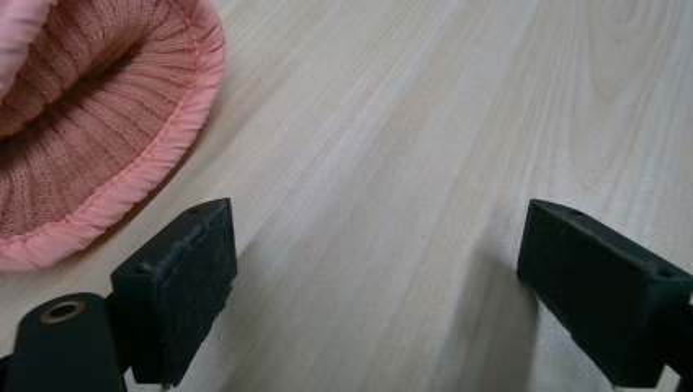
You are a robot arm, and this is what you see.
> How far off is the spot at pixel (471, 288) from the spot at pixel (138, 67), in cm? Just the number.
12.0
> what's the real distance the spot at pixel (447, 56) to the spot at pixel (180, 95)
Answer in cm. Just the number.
10.4
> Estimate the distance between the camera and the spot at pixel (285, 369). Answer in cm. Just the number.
9.3
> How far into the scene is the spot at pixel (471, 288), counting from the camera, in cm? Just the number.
10.3
